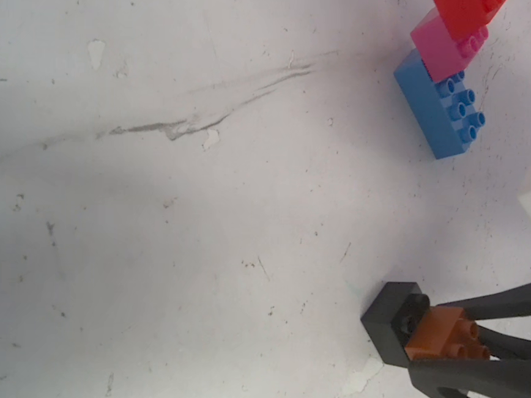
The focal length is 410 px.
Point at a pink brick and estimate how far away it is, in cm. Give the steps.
Location: (448, 54)
Opposite edges: (421, 20), (469, 62)
Size in the image = √((469 - 421)² + (62 - 20)²) = 64 px
Real size ≈ 3.4 cm
Depth = focal length × real size / size in the image = 410 × 3.4 / 64 = 21.8 cm
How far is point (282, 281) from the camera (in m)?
0.198
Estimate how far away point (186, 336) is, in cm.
16.9
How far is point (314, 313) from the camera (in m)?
0.207
